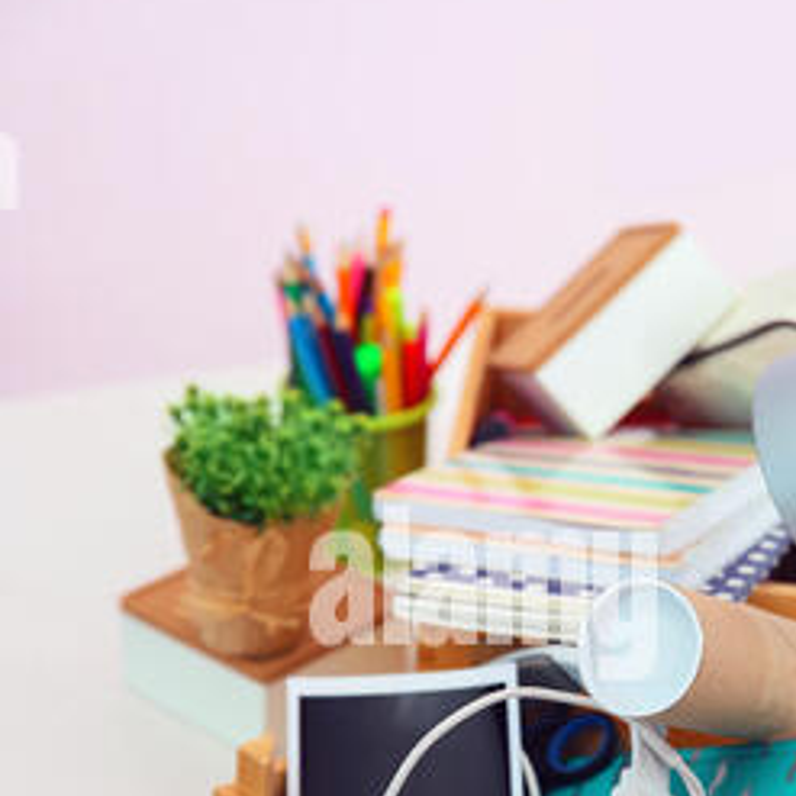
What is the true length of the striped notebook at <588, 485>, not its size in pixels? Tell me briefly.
0.22m, roughly.
